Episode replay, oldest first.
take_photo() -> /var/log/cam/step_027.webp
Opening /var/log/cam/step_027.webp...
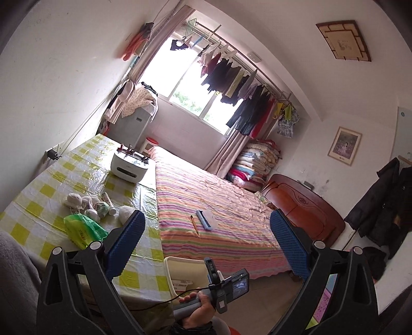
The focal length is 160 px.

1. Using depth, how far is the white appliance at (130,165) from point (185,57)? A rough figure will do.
Estimated: 2.7 m.
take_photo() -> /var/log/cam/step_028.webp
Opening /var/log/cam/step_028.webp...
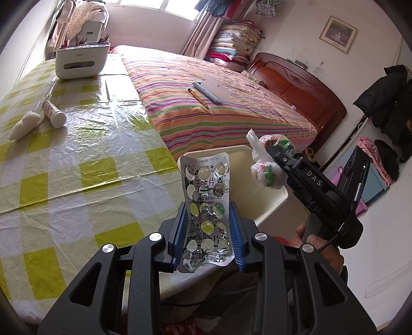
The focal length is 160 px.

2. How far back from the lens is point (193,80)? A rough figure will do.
It's 0.6 m away.
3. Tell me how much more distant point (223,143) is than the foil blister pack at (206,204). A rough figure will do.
About 0.5 m.
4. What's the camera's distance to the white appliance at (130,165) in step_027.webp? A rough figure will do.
The depth is 0.7 m.
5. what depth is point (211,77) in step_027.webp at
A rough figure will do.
The depth is 2.4 m.
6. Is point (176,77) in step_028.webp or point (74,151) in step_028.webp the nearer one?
I'd say point (74,151) in step_028.webp.
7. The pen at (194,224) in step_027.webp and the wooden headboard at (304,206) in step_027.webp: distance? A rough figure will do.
Best guess: 2.1 m.
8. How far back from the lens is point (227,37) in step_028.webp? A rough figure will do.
Somewhere near 2.0 m.
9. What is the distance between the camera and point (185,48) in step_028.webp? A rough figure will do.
It's about 2.3 m away.
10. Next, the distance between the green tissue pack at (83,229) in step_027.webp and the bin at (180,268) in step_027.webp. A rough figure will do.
Best guess: 0.4 m.
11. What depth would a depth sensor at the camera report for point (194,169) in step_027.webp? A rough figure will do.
Roughly 1.8 m.
